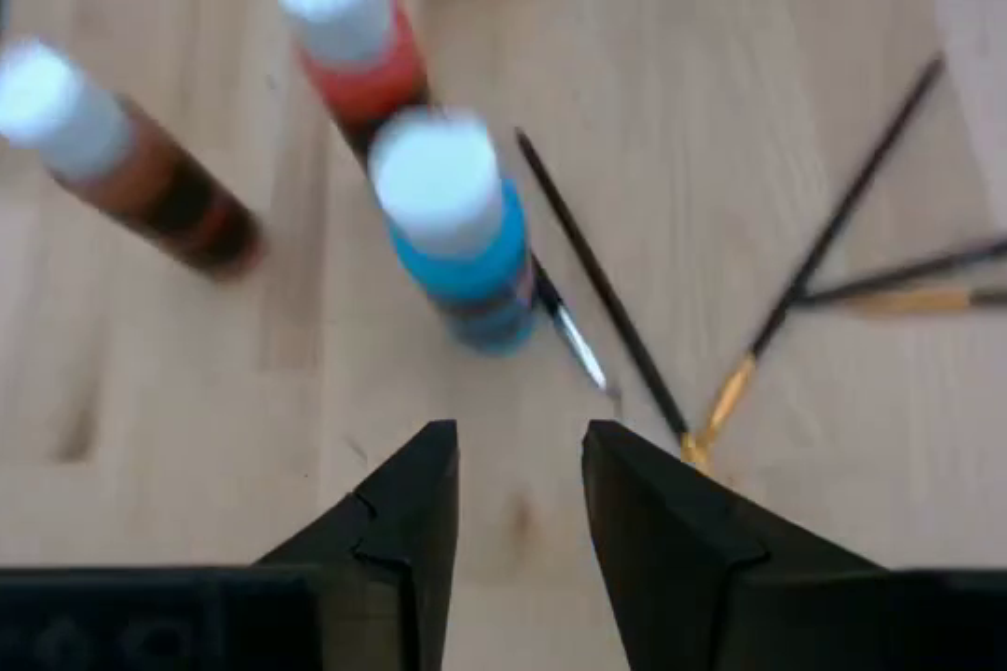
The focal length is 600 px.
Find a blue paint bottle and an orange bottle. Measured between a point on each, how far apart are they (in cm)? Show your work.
Blue paint bottle: pixel (446, 194), depth ≈ 12.9 cm
Orange bottle: pixel (118, 161), depth ≈ 17.4 cm
Offset across the image ≈ 9.9 cm
Depth offset = 17.4 - 12.9 = 4.5 cm
Straight-line distance = sqrt(offset across the image^2 + depth offset^2) = sqrt(9.9^2 + 4.5^2) = 10.9 cm
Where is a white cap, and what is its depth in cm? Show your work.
Location: (56, 114)
Opposite edges: (27, 148), (86, 74)
Span in pixels = sqrt((86 - 27)^2 + (148 - 74)^2) = 95 px
True span ≈ 2.6 cm
Distance = focal length * true span / span in pixels = 600 * 2.6 / 95 = 16.4 cm
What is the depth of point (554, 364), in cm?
21.3
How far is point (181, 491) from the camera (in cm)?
22.7
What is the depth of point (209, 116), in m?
0.27
